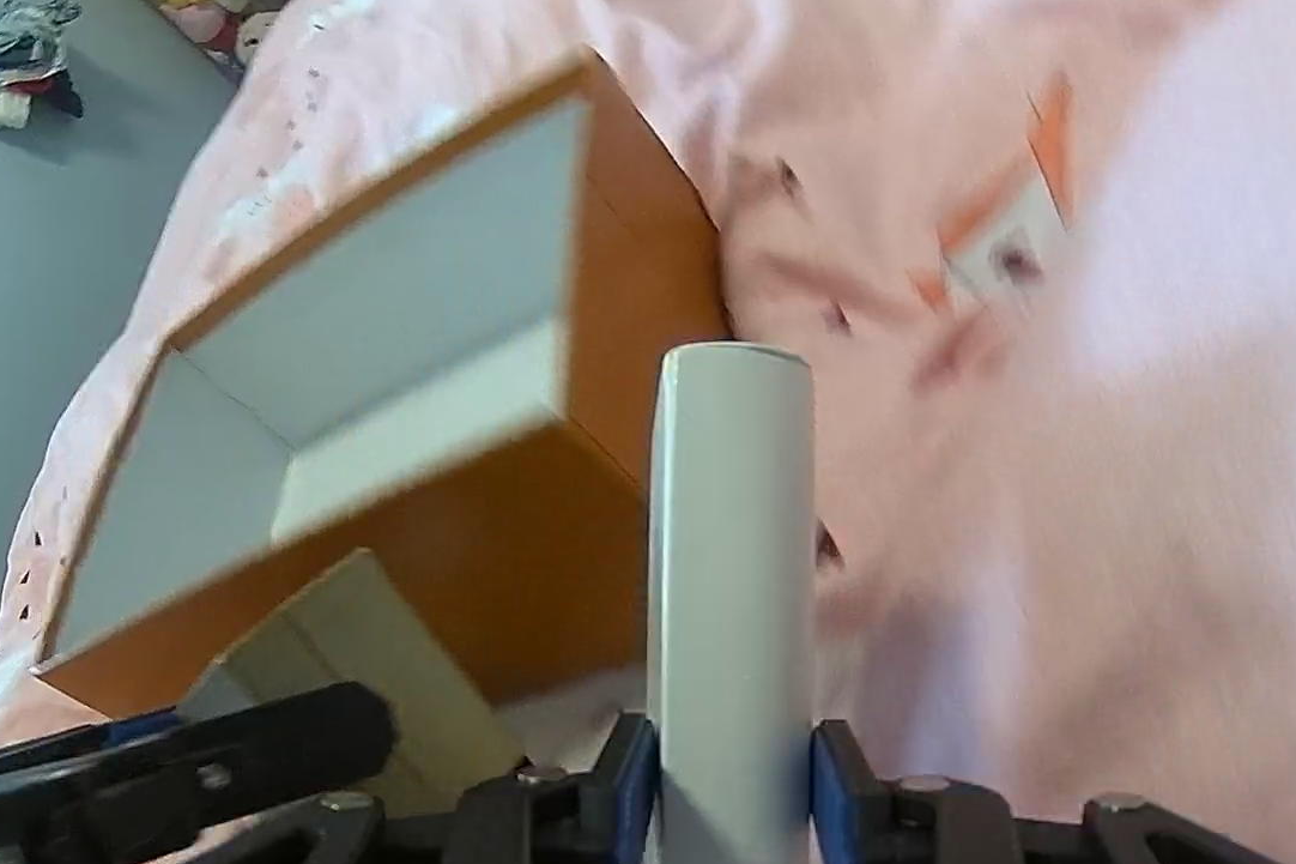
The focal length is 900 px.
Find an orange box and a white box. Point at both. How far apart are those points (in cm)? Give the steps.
Orange box: at (633, 261), depth ≈ 28.1 cm
White box: at (734, 621), depth ≈ 12.5 cm
Gap across the image ≈ 10.4 cm
Depth gap = 28.1 - 12.5 = 15.6 cm
Total distance = √(gap across the image² + depth gap²) = √(10.4² + 15.6²) = 18.7 cm
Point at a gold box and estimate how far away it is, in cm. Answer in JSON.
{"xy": [357, 657], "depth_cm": 19.4}
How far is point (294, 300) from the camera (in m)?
0.408
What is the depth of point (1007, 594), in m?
0.199
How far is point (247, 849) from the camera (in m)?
0.075
